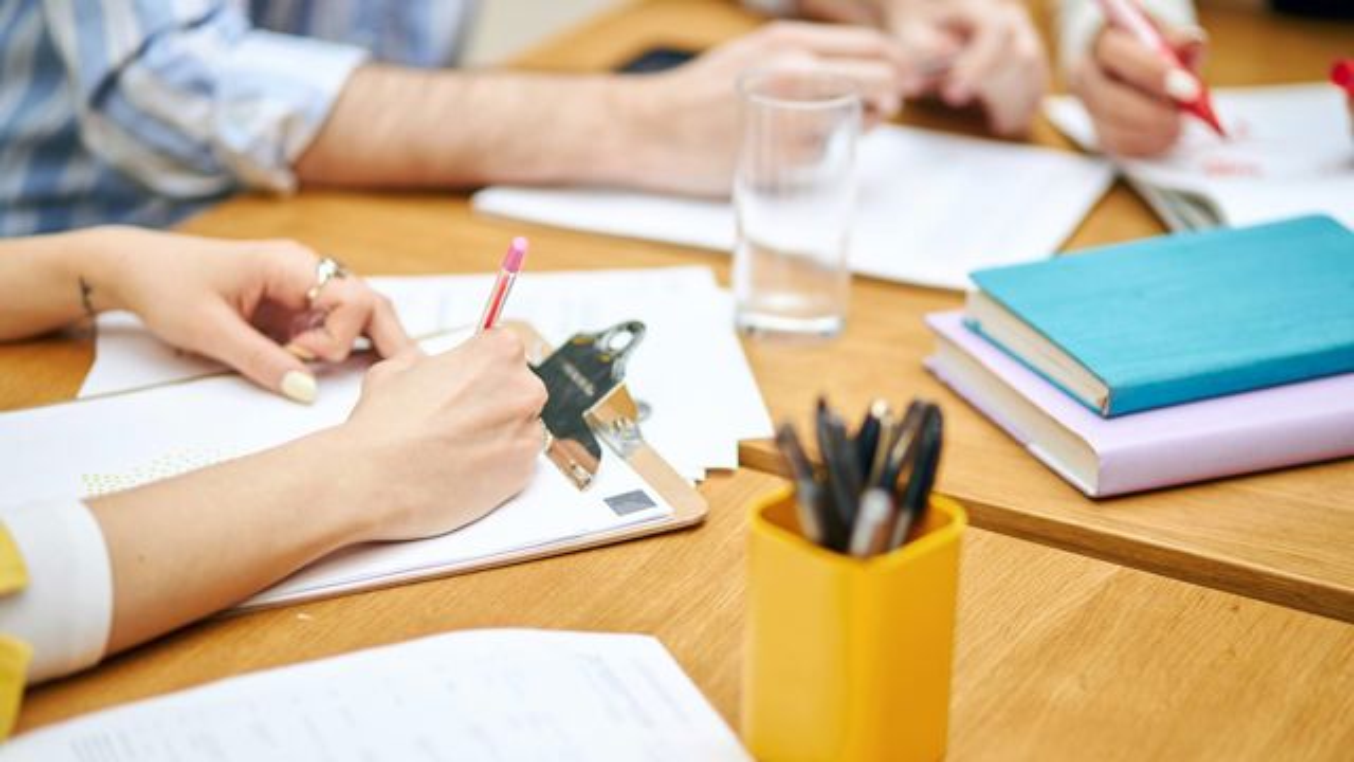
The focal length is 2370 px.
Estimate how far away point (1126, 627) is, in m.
0.93
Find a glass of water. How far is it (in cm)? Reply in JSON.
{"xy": [794, 202], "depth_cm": 122.0}
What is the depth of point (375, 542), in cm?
96.0
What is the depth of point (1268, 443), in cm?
100.7
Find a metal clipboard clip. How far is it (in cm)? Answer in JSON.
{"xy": [589, 398], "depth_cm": 103.1}
